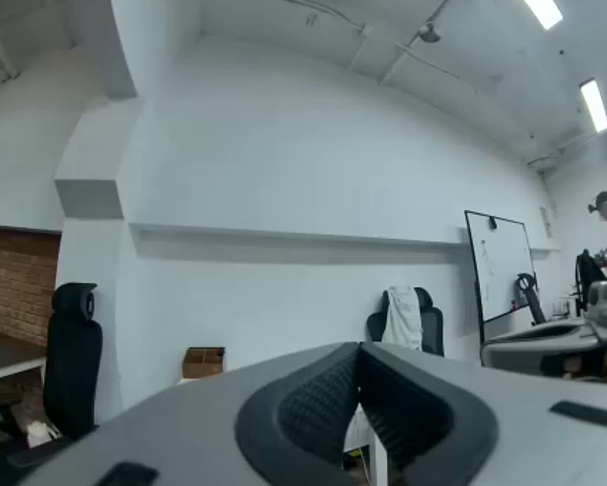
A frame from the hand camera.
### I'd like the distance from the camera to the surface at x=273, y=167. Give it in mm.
The surface at x=273, y=167 appears at a camera distance of 1248 mm.

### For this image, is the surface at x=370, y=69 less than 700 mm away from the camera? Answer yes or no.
No.

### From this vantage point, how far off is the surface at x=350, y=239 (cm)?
The surface at x=350, y=239 appears at a camera distance of 134.6 cm.

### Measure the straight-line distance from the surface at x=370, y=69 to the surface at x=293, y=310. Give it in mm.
The actual distance between the surface at x=370, y=69 and the surface at x=293, y=310 is close to 2103 mm.

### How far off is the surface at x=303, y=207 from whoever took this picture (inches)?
In camera coordinates, the surface at x=303, y=207 has a depth of 48.6 in.

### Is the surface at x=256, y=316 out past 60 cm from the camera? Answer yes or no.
Yes.

